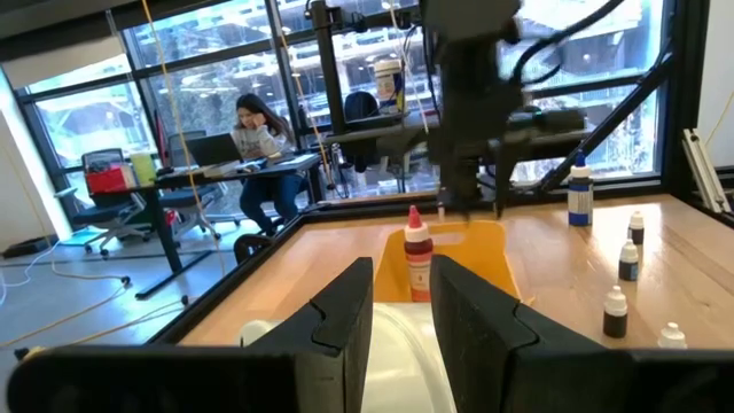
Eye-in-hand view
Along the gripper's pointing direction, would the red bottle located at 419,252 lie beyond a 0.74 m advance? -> no
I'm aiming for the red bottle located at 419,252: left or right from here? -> right
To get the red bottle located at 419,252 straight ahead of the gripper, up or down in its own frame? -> down
